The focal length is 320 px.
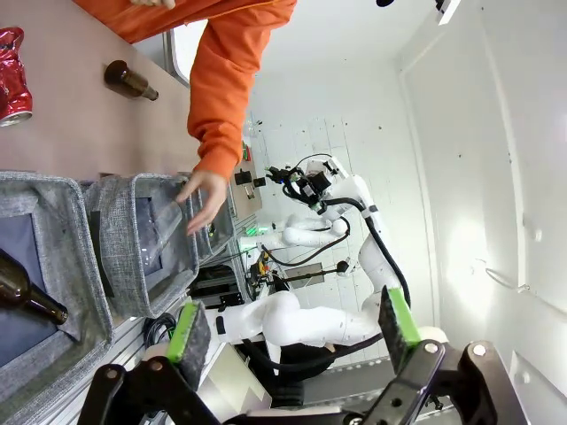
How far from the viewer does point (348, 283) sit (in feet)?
12.456

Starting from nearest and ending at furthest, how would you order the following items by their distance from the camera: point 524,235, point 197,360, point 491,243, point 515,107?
point 197,360 → point 515,107 → point 524,235 → point 491,243

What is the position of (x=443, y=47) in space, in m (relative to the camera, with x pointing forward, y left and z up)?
(2.227, -1.347, 1.438)

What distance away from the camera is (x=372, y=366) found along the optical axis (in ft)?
12.658

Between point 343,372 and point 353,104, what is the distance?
3345 mm

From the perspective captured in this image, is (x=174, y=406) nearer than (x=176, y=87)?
Yes

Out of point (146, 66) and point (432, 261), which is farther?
point (432, 261)

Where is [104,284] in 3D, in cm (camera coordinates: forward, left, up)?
(42.0, 26.8, -10.0)

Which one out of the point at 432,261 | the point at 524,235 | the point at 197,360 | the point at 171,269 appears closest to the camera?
the point at 197,360

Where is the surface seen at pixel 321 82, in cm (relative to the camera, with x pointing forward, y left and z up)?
(349.5, -42.7, 155.8)

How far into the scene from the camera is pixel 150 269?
2.010ft

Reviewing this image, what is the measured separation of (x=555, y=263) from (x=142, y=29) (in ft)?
7.687

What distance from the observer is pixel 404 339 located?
0.107 m

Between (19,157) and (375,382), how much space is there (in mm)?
4133

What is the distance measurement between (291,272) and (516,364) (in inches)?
88.72

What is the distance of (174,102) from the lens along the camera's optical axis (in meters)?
0.921

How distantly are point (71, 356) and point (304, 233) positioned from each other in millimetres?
1893

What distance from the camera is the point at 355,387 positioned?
137.44 inches

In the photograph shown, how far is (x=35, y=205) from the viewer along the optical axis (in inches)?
12.79

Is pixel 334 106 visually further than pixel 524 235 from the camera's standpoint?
Yes

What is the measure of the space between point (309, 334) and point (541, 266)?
71.42 inches

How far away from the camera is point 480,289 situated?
259.3cm

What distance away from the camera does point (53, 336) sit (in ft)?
1.028
